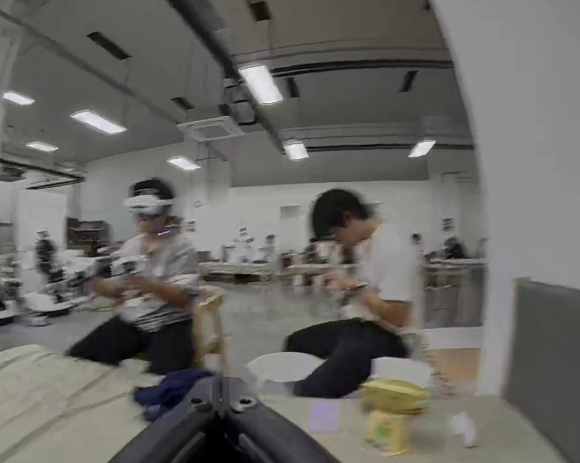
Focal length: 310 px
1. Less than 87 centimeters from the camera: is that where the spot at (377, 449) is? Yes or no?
Yes.
